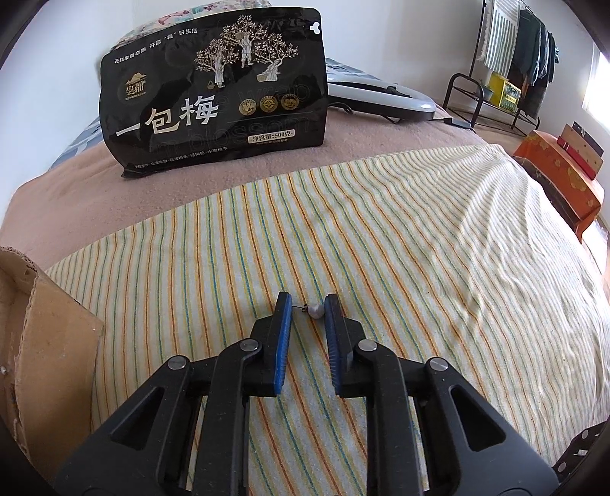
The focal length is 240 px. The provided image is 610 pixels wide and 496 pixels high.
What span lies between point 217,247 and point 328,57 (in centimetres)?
157.1

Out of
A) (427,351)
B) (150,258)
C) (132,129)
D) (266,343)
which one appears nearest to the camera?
(266,343)

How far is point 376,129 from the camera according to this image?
27.4 cm

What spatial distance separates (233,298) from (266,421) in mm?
68

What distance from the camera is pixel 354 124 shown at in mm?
278

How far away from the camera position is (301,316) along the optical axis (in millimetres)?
119

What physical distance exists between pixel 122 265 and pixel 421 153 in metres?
0.306

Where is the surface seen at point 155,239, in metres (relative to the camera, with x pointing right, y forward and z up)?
(-0.108, 0.145, 0.001)

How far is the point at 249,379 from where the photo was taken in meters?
0.064

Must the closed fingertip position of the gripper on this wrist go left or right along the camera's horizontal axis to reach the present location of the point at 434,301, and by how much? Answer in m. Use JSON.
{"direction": "right", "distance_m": 0.078}

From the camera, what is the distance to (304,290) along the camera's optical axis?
0.128 meters

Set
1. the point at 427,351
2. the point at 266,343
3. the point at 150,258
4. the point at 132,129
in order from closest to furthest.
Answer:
the point at 266,343, the point at 427,351, the point at 150,258, the point at 132,129

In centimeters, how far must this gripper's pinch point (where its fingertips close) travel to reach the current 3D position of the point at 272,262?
3.1

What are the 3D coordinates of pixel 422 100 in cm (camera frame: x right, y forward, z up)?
(18.5, 29.2, 22.2)

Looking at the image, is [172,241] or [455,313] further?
[172,241]

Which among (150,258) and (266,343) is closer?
(266,343)

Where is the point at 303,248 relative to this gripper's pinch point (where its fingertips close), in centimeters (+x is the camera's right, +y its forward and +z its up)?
(-0.1, 1.5, 3.0)

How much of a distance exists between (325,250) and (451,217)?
115 mm

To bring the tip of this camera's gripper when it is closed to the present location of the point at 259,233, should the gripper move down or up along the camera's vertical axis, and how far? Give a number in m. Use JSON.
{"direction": "up", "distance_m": 0.040}

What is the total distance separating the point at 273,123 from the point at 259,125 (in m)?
0.013

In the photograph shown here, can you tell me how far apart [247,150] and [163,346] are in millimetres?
186

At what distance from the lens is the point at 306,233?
153mm

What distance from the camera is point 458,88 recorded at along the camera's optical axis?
48.03 inches

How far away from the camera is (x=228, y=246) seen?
0.474 feet

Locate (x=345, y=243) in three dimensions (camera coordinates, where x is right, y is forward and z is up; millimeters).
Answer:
(26, 149, -2)

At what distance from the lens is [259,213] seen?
163mm

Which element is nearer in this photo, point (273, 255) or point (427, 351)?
point (427, 351)
